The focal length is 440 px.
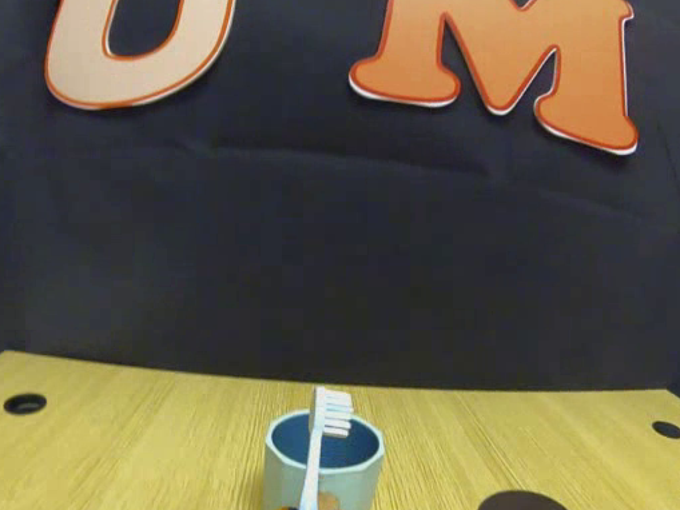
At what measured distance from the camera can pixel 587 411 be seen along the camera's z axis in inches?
19.75

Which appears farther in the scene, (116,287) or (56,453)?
(116,287)

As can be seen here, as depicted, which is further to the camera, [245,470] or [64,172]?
[64,172]

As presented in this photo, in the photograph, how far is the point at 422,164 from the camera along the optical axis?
18.88 inches

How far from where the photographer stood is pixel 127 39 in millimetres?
443

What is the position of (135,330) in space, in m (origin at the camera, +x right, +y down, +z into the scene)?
(-0.276, 0.108, 0.522)

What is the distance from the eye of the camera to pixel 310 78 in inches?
17.99

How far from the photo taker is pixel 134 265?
506mm

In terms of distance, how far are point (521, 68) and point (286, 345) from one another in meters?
0.497

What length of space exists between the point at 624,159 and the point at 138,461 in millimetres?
693

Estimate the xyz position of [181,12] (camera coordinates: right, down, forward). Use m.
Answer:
(-0.185, -0.363, 0.435)

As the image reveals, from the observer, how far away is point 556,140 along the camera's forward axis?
0.472 m

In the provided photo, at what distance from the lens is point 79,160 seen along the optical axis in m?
0.479

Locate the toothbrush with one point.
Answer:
(323, 421)

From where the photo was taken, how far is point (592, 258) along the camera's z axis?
49.0 cm

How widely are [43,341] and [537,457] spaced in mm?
700

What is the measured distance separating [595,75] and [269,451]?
1.998ft
